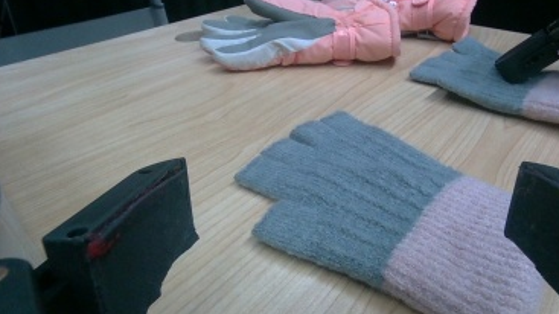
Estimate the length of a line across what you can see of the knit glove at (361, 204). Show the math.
Physical span ≈ 15.4 cm
Edges: (259, 156), (540, 290)
Span in pixels = √((540 - 259)² + (290 - 156)²) = 311 px
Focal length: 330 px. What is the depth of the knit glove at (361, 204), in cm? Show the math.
Distance from the camera = focal length · physical span / span in pixels = 330 · 15.4 / 311 = 16.3 cm
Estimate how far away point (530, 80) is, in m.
0.267
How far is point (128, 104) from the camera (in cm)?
28.4
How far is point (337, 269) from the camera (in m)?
0.145
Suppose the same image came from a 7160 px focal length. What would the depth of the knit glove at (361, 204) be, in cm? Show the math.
Distance from the camera = focal length · physical span / span in pixels = 7160 · 15.4 / 311 = 354.5 cm
